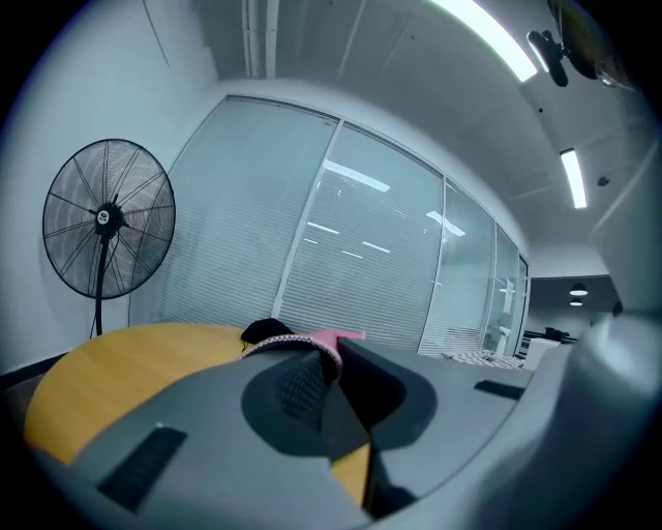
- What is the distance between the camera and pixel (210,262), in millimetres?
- It's roughly 759 mm from the lens.
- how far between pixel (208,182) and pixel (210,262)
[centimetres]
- 51.4 cm
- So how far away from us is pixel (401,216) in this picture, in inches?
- Pixel (401,216) sits about 42.0 in away.
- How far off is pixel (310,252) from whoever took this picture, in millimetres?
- Maybe 899 mm.
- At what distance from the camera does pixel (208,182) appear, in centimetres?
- Its depth is about 76.6 cm.
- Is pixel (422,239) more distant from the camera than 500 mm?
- Yes
